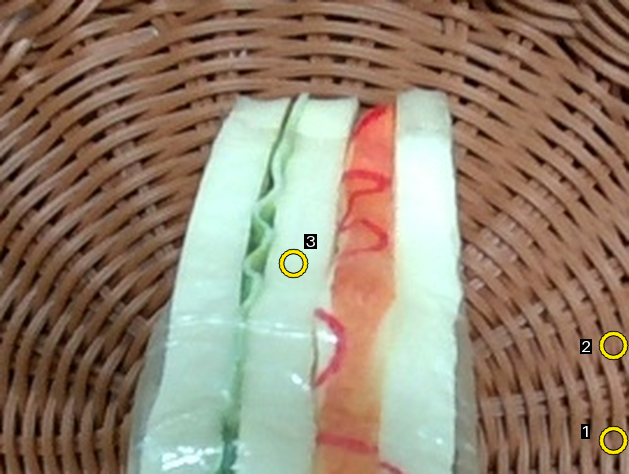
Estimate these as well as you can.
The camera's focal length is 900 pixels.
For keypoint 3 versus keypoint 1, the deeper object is keypoint 1.
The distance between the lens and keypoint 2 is 21.0 cm.
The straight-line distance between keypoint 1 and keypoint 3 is 10.5 cm.
